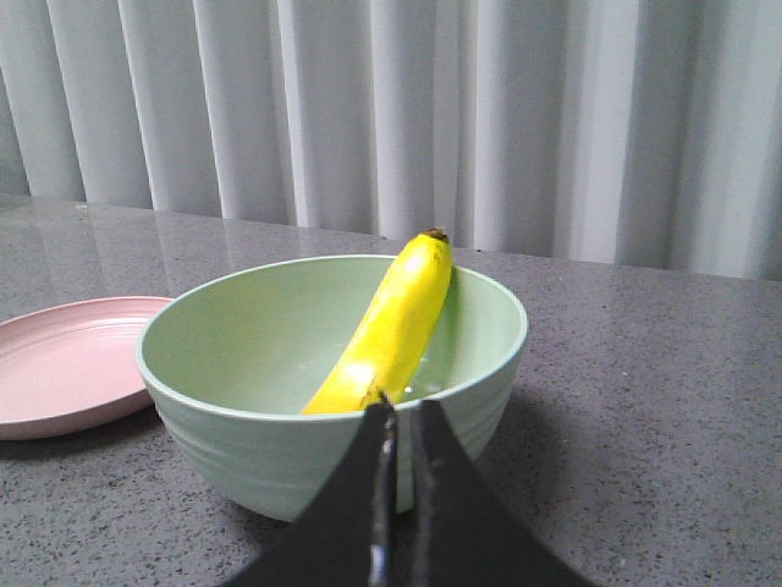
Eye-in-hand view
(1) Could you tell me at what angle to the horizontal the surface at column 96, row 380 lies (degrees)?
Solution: Roughly 2°.
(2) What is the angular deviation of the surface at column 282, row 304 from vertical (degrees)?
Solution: Roughly 19°.
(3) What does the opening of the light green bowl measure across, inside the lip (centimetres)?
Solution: Roughly 18.8cm.
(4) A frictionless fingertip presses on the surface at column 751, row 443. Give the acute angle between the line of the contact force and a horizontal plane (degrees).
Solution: Roughly 90°.
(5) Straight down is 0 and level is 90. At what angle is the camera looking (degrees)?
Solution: Roughly 69°.
